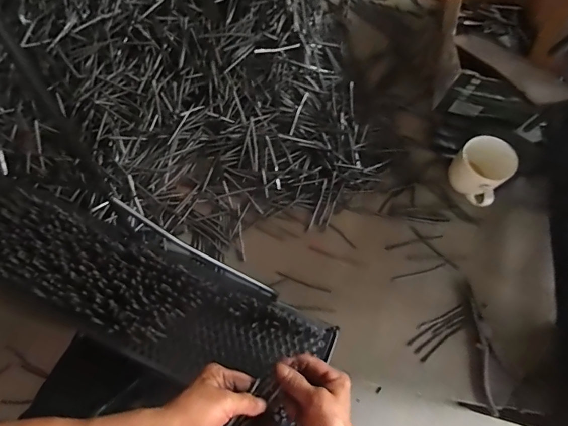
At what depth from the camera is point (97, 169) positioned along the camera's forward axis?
0.631 m

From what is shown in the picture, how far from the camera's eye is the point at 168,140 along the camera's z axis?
0.656 m

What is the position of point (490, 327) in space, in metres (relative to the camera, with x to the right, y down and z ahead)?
(0.314, 0.175, 0.632)

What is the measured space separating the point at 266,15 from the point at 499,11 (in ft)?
1.619

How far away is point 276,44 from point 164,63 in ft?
0.686

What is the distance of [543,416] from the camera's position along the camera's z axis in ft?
2.028

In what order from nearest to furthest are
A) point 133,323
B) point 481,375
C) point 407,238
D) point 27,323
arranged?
point 133,323
point 481,375
point 407,238
point 27,323

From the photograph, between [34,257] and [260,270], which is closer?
[34,257]

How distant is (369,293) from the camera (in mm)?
622

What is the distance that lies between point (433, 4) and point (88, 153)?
2.502 ft

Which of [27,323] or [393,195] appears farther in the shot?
[27,323]

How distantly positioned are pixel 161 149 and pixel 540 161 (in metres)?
0.642

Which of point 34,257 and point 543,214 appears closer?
point 34,257

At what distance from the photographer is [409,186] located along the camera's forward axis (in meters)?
0.693

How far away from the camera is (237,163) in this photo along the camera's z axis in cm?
66.7

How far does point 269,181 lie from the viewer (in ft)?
2.162

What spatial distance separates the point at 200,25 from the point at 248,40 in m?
0.099

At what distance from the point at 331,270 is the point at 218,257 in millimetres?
185

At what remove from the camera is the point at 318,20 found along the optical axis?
737 mm

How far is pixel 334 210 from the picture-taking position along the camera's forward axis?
0.675 metres

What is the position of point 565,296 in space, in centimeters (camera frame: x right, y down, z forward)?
(50.8, 15.2, 76.0)

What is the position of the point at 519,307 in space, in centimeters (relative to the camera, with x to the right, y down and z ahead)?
(35.6, 14.4, 63.1)

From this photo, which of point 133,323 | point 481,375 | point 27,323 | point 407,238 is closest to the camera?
point 133,323
